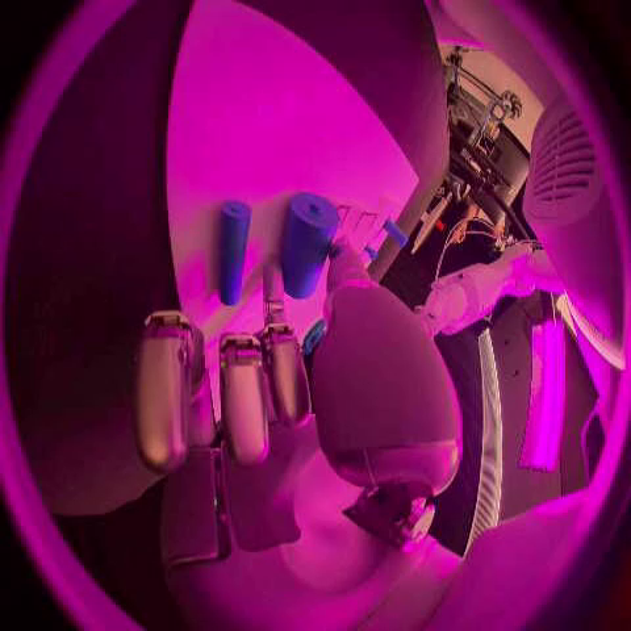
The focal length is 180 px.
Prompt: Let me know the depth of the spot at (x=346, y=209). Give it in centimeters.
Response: 13.8

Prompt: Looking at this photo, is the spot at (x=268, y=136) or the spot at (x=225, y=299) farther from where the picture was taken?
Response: spot at (x=225, y=299)

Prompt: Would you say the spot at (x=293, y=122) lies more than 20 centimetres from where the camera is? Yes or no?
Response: no

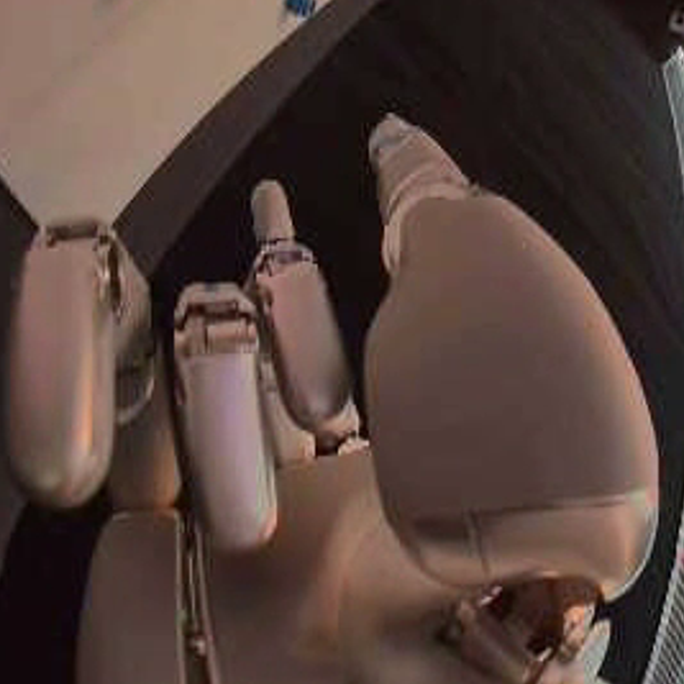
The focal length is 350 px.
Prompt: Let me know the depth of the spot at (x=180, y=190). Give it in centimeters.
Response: 27.3

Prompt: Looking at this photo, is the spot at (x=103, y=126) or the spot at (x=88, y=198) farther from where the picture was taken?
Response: spot at (x=88, y=198)

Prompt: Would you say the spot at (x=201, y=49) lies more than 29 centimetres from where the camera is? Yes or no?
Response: no

